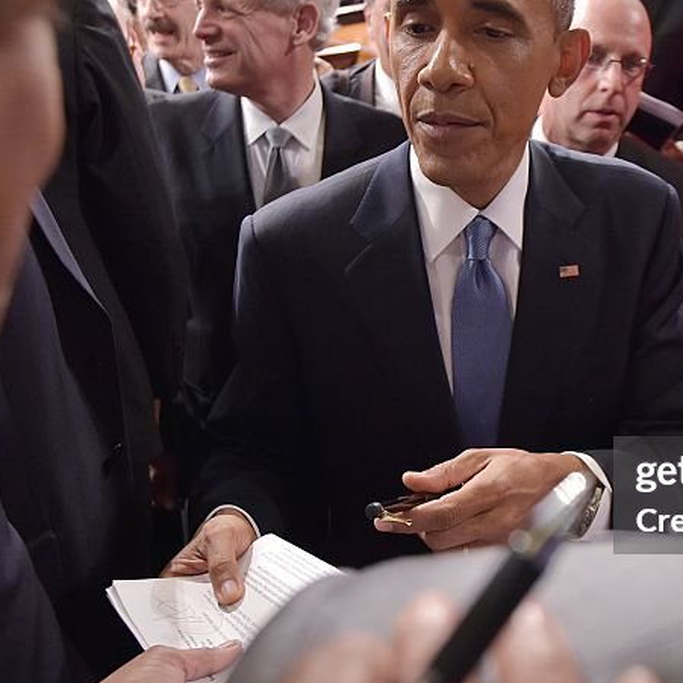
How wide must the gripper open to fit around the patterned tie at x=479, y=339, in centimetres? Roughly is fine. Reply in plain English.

A gripper closing on the patterned tie at x=479, y=339 needs an opening of about 7 cm.

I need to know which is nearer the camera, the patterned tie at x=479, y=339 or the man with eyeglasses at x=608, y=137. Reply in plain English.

Between the patterned tie at x=479, y=339 and the man with eyeglasses at x=608, y=137, the one more in the foreground is the patterned tie.

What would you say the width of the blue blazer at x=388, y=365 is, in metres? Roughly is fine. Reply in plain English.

The true width of the blue blazer at x=388, y=365 is 0.51 m.

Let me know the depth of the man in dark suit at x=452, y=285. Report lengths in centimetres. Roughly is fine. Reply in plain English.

From the lens, the man in dark suit at x=452, y=285 is about 142 cm away.

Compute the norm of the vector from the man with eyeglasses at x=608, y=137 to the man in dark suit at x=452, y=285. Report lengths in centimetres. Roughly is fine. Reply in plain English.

Taking depth into account, the man with eyeglasses at x=608, y=137 and the man in dark suit at x=452, y=285 are 69 cm apart.

